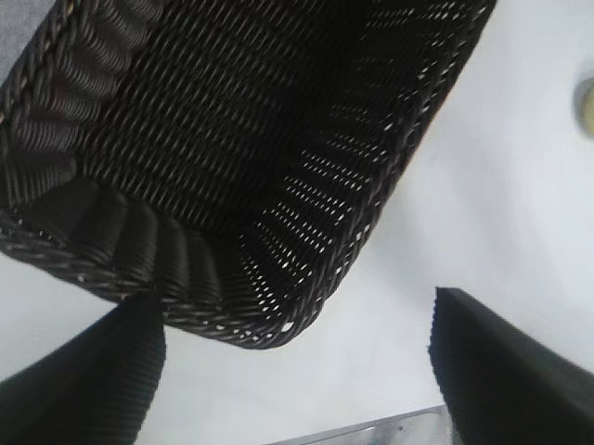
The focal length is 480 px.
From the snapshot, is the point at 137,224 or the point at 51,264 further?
the point at 137,224

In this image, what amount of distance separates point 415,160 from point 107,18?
25.8cm

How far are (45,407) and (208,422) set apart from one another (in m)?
0.338

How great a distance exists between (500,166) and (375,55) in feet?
0.575

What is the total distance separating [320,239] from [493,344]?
198 mm

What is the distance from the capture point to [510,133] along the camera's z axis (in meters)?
0.433

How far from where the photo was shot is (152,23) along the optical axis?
307 mm

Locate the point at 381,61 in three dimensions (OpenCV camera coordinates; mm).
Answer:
(54, -102, 331)

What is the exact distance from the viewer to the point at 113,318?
0.098 meters

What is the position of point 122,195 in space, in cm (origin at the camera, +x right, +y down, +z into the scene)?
(-11.8, -1.0, 31.6)

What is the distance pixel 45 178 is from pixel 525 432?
0.255m

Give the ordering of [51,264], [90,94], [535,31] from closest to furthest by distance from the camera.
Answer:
[51,264]
[90,94]
[535,31]

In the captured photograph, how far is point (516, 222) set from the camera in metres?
0.455

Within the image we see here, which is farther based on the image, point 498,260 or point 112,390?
point 498,260

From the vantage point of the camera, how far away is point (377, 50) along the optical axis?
340mm

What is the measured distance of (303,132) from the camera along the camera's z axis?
0.349 metres

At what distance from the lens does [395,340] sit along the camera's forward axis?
0.434 metres

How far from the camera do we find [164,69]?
0.316m

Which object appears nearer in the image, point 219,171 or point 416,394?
point 219,171

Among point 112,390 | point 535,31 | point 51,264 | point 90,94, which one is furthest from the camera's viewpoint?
point 535,31

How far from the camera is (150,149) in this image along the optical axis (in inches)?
12.62

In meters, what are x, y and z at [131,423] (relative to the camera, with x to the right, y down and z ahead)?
(-0.035, 0.043, 0.098)

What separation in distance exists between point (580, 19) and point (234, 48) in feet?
1.054
